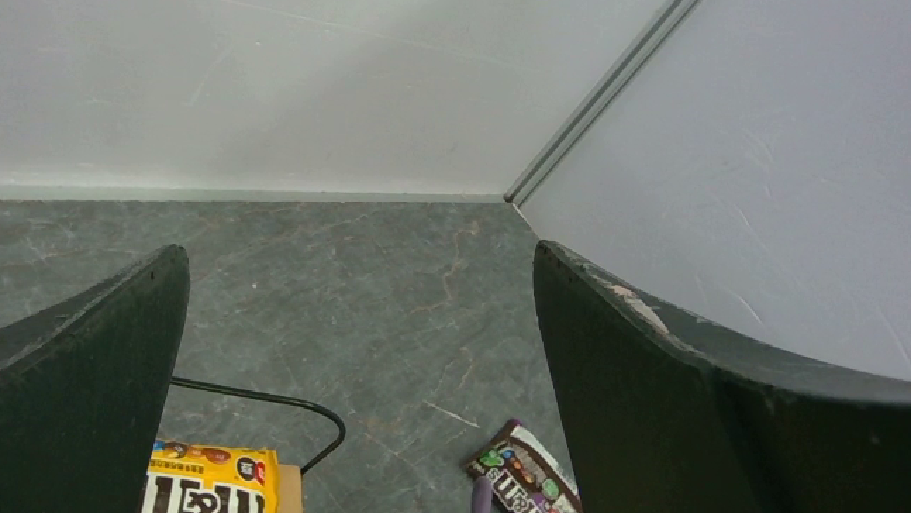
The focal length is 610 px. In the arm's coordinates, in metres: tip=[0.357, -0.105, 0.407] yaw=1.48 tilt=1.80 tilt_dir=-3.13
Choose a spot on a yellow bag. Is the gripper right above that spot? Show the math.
Yellow bag: at (209, 481)
Where the gripper would land: below the picture
Gap right in the picture ~ 0.013 m
Gap up in the picture ~ 0.042 m
Picture right, in the arm's axes = (cos(yaw), sin(yaw)) = (cos(1.48), sin(1.48)) = (0.091, 0.996)
Picture up, in the arm's axes = (-sin(yaw), cos(yaw)) = (-0.996, 0.091)
Move = gap right * picture right + gap up * picture up = 0.013 * (0.091, 0.996) + 0.042 * (-0.996, 0.091) = (-0.041, 0.017) m
Target = tip + move = (0.357, -0.105) + (-0.041, 0.017) = (0.316, -0.088) m
Distance to move = sqrt((-0.041)**2 + 0.017**2) = 0.044 m
Lined up (within 0.02 m)? 0.044 >= 0.02, so no
